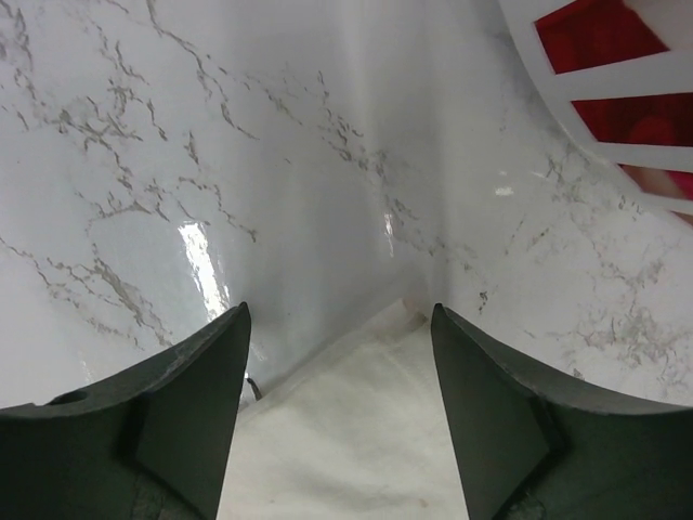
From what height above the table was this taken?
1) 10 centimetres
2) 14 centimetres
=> 2)
